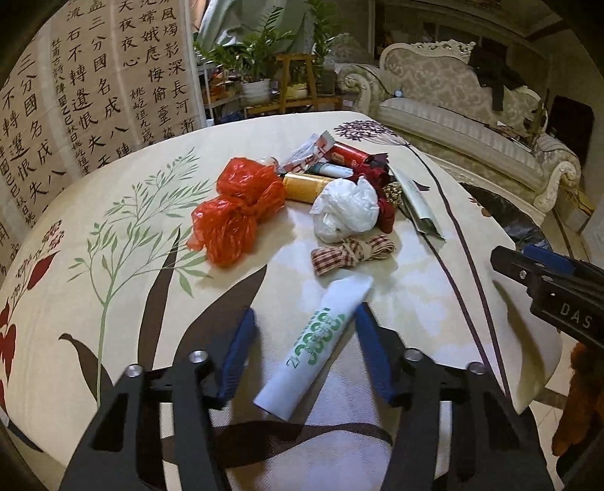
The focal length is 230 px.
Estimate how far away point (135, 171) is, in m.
0.283
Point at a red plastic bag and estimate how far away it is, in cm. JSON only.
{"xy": [236, 212], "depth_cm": 14.6}
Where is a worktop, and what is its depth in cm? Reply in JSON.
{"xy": [415, 272], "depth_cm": 14.3}
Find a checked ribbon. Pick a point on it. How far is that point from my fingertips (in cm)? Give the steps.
Where the fingertips would meet: at (304, 314), depth: about 13.1 cm
Checked ribbon: at (353, 251), depth: about 14.0 cm
Ahead = object depth - fingertip depth = 14.0 - 13.1 = 0.9 cm
Right of the fingertips: about 3.0 cm
Down from the fingertips: about -3.6 cm
Distance = sqrt(ahead^2 + right^2 + down^2) = sqrt(0.9^2 + 3.0^2 + (-3.6)^2) = 4.8 cm
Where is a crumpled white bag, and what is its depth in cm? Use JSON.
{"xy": [345, 212], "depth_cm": 13.2}
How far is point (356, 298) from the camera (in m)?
0.123
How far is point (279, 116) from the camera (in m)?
0.393
